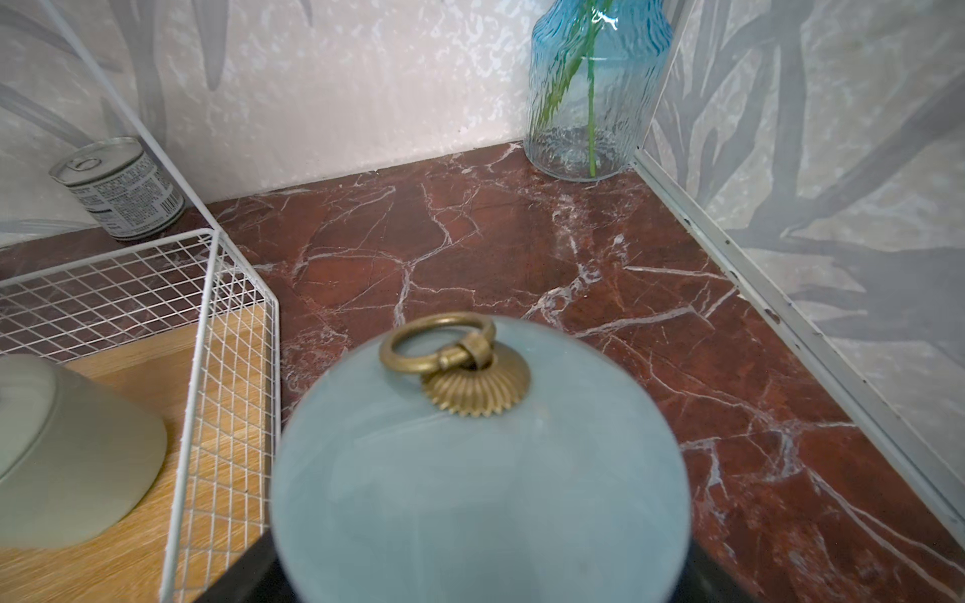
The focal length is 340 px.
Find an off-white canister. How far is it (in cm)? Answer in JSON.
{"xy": [82, 444], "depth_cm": 16.5}
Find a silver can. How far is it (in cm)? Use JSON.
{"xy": [112, 174], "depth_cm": 30.6}
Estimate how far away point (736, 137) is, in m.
0.35
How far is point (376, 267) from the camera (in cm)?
31.2
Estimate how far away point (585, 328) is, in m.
0.27
